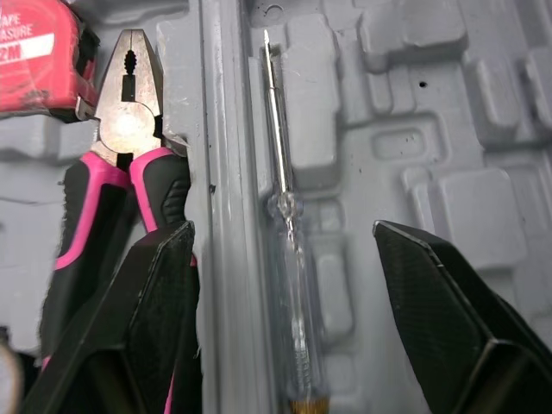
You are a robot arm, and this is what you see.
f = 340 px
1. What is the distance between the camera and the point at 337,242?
approximately 11.8 cm
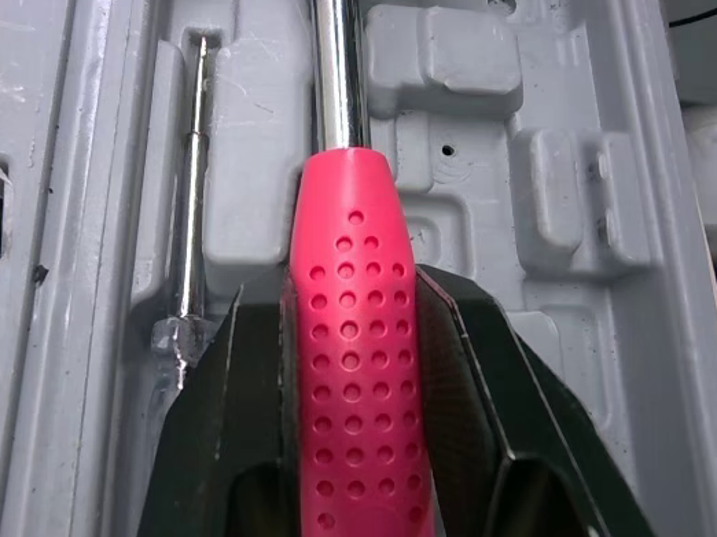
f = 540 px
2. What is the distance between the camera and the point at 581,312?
approximately 11.5 cm
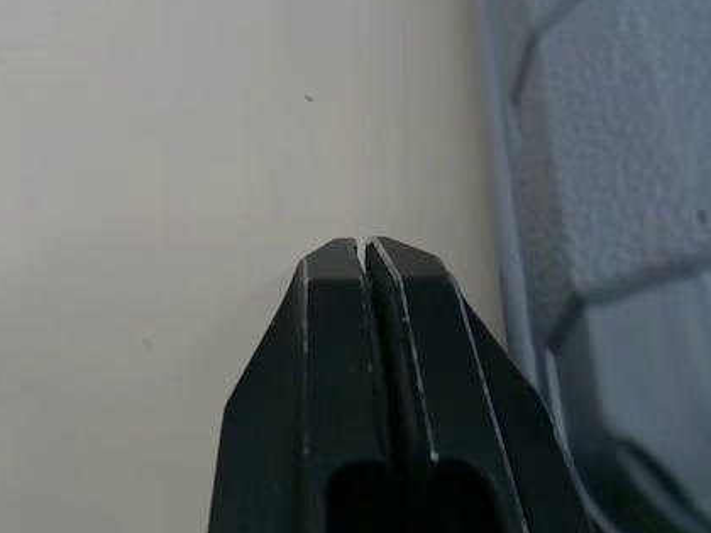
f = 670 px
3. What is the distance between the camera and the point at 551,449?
approximately 6.1 cm
